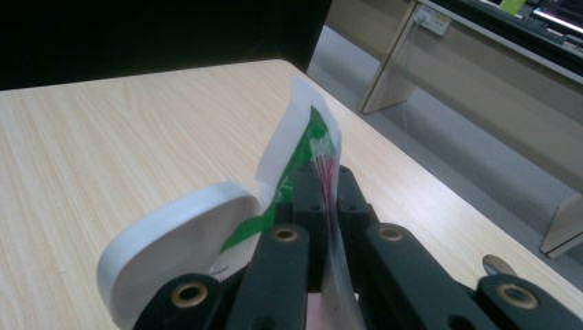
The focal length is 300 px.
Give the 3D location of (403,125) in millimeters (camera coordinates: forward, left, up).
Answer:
(2020, -760, 268)

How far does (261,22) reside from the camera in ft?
3.94

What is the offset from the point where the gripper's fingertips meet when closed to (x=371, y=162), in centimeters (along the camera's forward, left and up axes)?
(37.3, -12.2, 1.0)

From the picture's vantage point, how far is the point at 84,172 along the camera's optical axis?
323 millimetres

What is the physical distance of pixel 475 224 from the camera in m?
0.45

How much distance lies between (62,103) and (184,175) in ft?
0.63

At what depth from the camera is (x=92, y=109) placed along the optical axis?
1.281 feet

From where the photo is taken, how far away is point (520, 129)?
4.788 ft

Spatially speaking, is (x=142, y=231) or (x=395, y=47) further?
(x=395, y=47)

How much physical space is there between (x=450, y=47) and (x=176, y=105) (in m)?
1.52

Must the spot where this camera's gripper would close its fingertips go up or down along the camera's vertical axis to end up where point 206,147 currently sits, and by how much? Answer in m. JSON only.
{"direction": "up", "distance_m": 0.030}

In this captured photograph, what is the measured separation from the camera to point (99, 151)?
34.6cm

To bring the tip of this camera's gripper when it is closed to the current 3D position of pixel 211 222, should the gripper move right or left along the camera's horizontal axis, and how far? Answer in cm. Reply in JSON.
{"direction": "left", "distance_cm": 4.2}

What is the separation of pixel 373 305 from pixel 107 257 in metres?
0.09

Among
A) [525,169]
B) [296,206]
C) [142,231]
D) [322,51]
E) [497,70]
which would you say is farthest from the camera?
[322,51]

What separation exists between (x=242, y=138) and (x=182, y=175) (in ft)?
0.36

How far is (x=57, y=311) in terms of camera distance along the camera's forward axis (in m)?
0.23

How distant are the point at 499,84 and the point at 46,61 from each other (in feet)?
5.81

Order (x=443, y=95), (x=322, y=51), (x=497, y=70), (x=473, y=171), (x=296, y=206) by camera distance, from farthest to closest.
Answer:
1. (x=322, y=51)
2. (x=473, y=171)
3. (x=443, y=95)
4. (x=497, y=70)
5. (x=296, y=206)

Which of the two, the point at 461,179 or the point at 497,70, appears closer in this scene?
the point at 497,70

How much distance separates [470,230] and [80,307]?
18.68 inches

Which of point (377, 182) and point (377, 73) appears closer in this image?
point (377, 182)

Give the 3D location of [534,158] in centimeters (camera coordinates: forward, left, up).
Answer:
(146.3, -119.8, 3.2)

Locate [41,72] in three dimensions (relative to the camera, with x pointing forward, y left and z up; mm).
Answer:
(761, 639, 239)

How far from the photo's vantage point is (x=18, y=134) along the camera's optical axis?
33.3 cm

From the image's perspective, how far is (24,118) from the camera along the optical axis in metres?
0.35

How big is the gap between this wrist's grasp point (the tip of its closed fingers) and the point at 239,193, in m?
0.04
